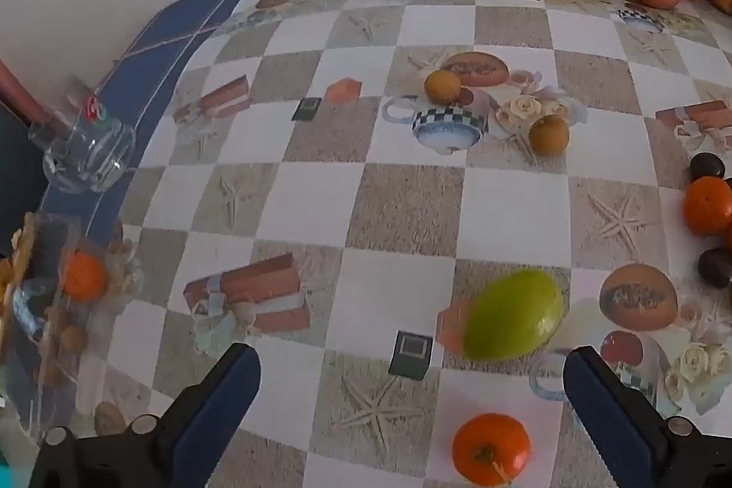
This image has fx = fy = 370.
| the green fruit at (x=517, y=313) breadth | 2.0 in |
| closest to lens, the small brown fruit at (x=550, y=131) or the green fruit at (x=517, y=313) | the green fruit |
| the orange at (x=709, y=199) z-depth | 6.6 in |
